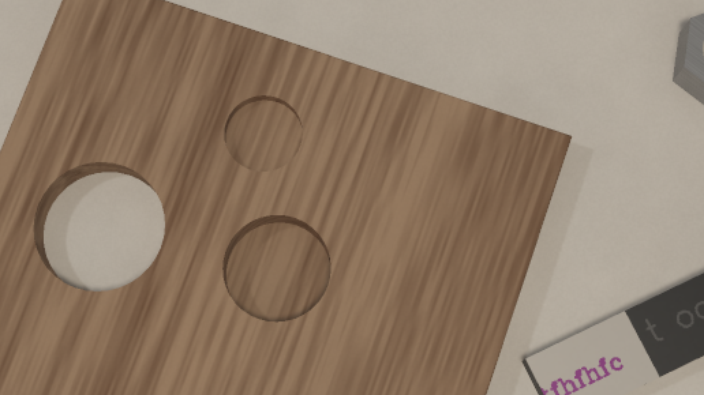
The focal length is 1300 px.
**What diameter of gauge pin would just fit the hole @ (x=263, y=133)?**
2.2 cm

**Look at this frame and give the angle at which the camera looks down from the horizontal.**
78°

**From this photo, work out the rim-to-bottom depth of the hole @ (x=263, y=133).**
0.5 cm

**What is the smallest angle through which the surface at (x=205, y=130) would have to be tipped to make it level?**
0°

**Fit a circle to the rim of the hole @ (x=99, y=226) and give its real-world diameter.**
3.7 cm

